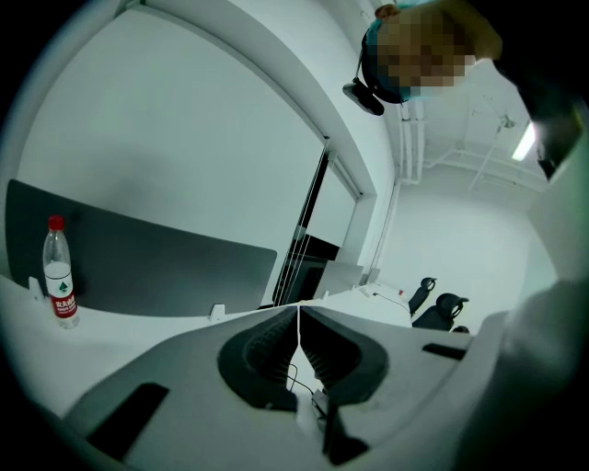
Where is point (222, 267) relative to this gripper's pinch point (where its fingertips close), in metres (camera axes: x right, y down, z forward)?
(-0.199, 0.032, 0.227)

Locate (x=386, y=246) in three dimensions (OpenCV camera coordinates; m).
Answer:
(1.621, 0.197, 2.180)

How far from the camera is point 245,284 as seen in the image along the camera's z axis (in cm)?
40.1

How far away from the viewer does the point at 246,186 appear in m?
0.520

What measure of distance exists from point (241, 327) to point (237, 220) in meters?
0.517

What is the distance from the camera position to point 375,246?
2.025m

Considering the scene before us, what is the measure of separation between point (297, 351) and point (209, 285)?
0.318m

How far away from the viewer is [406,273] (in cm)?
192.8

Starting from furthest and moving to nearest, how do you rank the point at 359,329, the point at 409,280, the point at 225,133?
the point at 409,280
the point at 225,133
the point at 359,329

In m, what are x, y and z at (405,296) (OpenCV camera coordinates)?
(1.653, 0.927, 1.654)

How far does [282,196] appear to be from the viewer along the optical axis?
0.664 metres

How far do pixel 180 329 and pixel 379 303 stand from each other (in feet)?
4.490

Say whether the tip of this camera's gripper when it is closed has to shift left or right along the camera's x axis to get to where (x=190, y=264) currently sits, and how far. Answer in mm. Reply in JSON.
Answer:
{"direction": "left", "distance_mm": 252}

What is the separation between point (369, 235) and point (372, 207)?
0.310 meters

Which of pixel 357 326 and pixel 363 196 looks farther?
pixel 363 196

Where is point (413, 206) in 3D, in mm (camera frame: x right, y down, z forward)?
(2119, -507, 2010)

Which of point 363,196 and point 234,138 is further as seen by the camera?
point 363,196

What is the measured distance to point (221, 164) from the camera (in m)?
0.430

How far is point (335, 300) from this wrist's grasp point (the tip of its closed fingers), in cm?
87.9

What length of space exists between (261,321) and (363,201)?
5.174ft

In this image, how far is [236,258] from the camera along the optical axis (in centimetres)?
36.3

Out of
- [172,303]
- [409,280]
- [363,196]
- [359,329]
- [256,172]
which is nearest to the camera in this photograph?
[359,329]

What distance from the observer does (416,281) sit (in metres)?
1.807

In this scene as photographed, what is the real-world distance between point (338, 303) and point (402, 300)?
50.78 inches

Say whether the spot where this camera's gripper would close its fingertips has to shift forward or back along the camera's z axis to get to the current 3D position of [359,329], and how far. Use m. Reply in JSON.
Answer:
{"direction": "back", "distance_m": 0.047}

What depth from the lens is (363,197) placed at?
1.399 metres

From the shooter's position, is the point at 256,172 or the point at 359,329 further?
the point at 256,172
